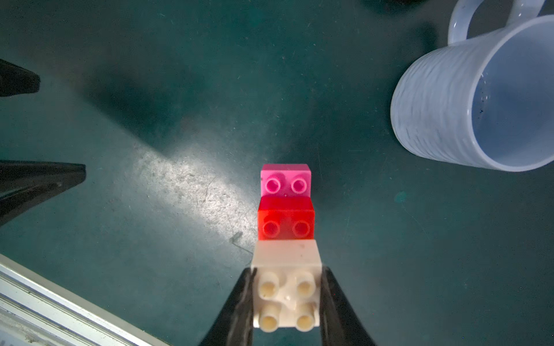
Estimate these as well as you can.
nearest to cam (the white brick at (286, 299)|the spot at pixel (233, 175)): the white brick at (286, 299)
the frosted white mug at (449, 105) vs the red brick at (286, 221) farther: the frosted white mug
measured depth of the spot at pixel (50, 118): 0.206 metres
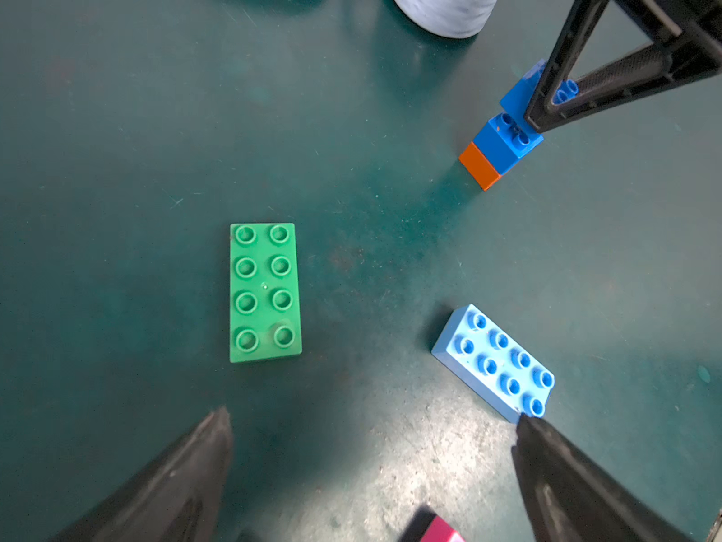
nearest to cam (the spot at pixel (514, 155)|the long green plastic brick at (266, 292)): the long green plastic brick at (266, 292)
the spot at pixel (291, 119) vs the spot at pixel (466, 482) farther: the spot at pixel (291, 119)
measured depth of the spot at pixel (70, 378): 0.137 metres
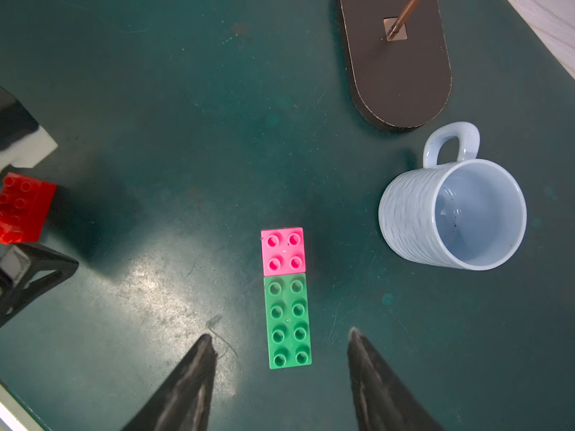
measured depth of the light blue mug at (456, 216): 0.303 metres
